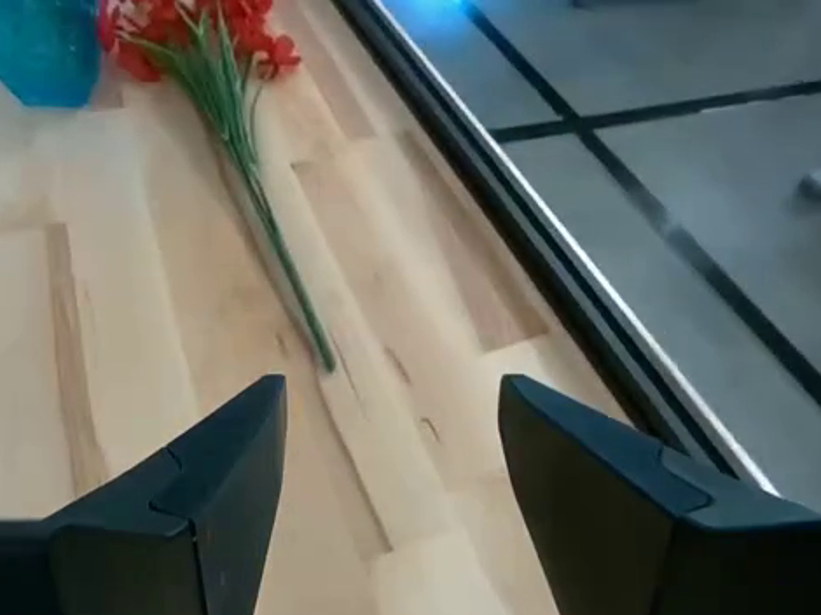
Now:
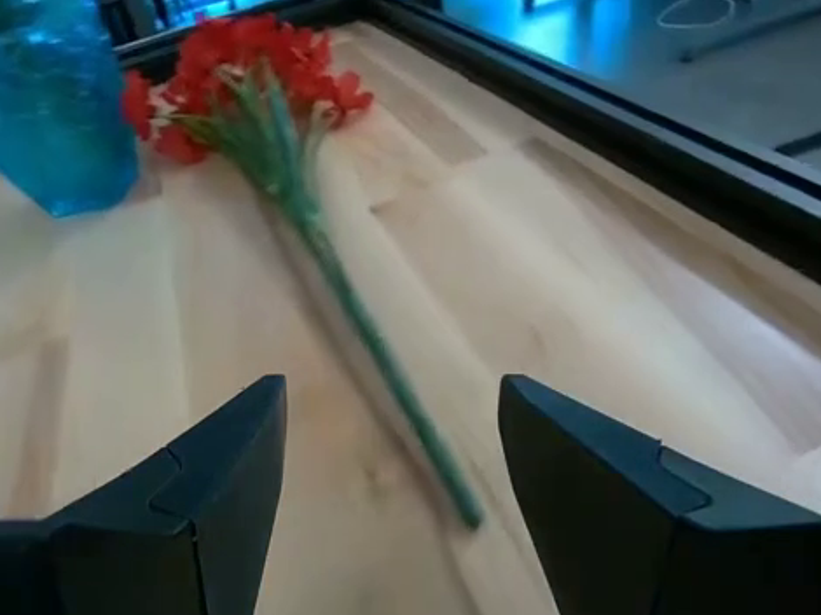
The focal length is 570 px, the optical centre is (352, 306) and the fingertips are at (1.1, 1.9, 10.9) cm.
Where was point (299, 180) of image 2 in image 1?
[244, 132]
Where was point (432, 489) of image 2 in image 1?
[311, 349]
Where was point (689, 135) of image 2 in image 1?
[495, 165]
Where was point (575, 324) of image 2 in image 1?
[402, 272]
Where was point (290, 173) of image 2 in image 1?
[238, 125]
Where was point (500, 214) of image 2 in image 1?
[375, 189]
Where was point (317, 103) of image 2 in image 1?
[256, 54]
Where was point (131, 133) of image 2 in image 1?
[98, 43]
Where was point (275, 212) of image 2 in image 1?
[220, 148]
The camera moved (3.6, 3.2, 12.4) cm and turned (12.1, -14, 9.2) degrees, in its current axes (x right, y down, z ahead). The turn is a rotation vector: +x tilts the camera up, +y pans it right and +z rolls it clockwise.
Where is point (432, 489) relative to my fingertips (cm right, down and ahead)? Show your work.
Same point in image 1: (311, 349)
Lens distortion: small
Without the rotation = (311, 349) rotated by (-12.1, 14, -9.2) degrees = (470, 470)
Shift in x = 470 - 432 = 38 px
Pixels from centre = 470 - 352 = 118 px
Depth = (focal length * move right - pixels from centre * move ahead) / shift = (570 * 3.6 - 118 * 12.4) / 38 = (2052 - 1463.2) / 38 = 588.8 / 38 = 15.5 cm
Right of the camera = (x - centre x) * depth / focal length = (432 - 352) * 15.5 / 570 = 2.2 cm
Down from the camera = (y - centre y) * depth / focal length = (489 - 306) * 15.5 / 570 = 5.0 cm
Offset = (right, down, depth) - fingertips = (2.2, 5.0, 15.5) - (1.1, 1.9, 10.9) = (1.1, 3.1, 4.6) cm
Would closing now pinch that exact spot? no
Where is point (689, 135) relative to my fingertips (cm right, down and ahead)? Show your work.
Same point in image 1: (495, 165)
Lens distortion: small
Without the rotation = (495, 165) rotated by (-12.1, 14, -9.2) degrees = (631, 248)
Shift in y = 248 - 135 = 113 px
Pixels from centre = 248 - 306 = -58 px
Depth = (focal length * move down - pixels from centre * move ahead) / shift = (570 * 3.2 - (-58) * 12.4) / 113 = (1824 - (-719.2)) / 113 = 2543.2 / 113 = 22.5 cm
Right of the camera: about 13.5 cm
Down from the camera: about -6.8 cm
Offset = (right, down, depth) - fingertips = (13.5, -6.8, 22.5) - (1.1, 1.9, 10.9) = (12.4, -8.7, 11.6) cm
Would closing now pinch that exact spot? no
